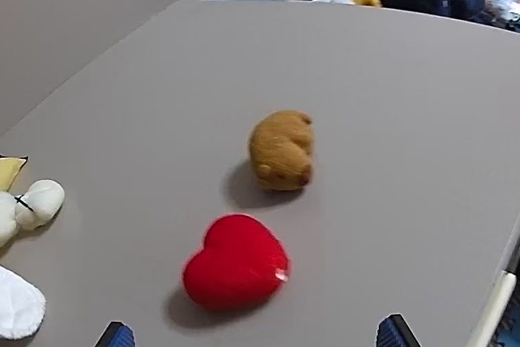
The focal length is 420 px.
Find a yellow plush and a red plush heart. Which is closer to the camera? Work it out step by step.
Yellow plush: at (281, 142), depth: about 21.9 cm
Red plush heart: at (240, 266), depth: about 18.1 cm
Compare the depths: 18.1 < 21.9
Answer: red plush heart
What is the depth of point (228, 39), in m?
0.386
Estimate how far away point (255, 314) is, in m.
0.188
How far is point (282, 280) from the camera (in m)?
0.183
